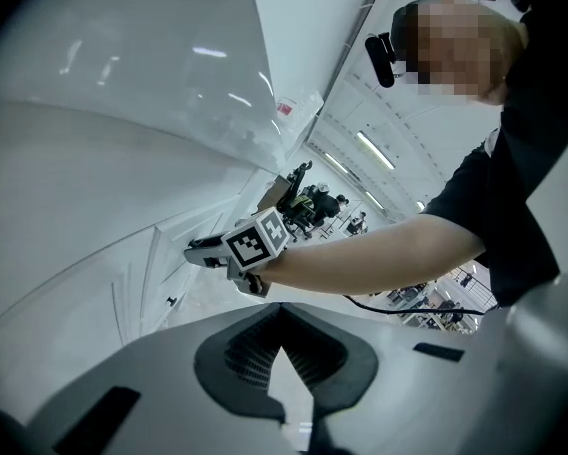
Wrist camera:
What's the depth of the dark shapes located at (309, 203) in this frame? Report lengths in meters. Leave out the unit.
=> 2.36
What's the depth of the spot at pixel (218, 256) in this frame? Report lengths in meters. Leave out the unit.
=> 0.25
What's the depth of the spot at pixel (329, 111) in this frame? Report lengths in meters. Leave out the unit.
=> 3.48
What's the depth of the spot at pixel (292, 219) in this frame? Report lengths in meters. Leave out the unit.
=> 2.43
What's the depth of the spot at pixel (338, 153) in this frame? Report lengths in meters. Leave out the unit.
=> 5.12
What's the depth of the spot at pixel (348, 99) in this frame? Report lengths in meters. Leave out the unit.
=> 2.53
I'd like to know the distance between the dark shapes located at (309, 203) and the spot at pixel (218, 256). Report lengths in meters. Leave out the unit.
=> 2.21
